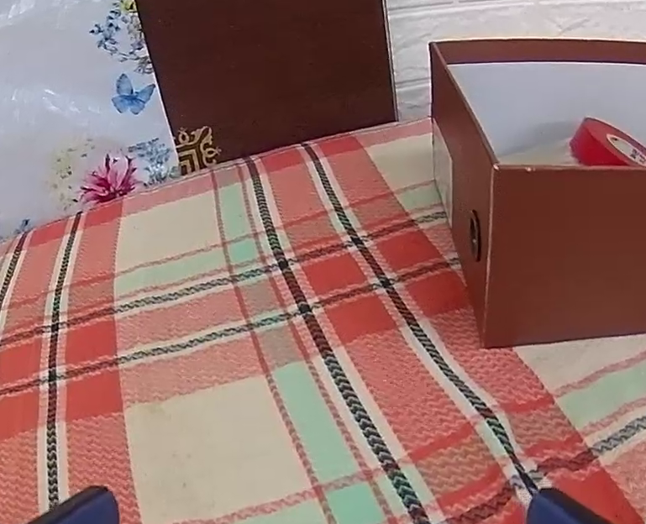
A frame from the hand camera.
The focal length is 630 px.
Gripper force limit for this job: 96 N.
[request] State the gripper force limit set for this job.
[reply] The gripper force limit is 96 N.
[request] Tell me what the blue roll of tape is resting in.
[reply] The tape is red, not blue; it's in the open box.
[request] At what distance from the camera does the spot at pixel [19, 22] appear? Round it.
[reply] approx. 0.43 m
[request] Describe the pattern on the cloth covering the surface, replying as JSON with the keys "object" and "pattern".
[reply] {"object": "cloth", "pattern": "plaid"}
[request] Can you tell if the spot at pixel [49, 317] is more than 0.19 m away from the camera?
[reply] yes
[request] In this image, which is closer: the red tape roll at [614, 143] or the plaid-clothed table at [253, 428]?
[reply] the plaid-clothed table
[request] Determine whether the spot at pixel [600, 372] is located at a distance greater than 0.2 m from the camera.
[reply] yes
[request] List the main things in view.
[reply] Plaid cloth, open brown box, red tape roll, dark brown panel, floral sheet, white wall, gripper tips
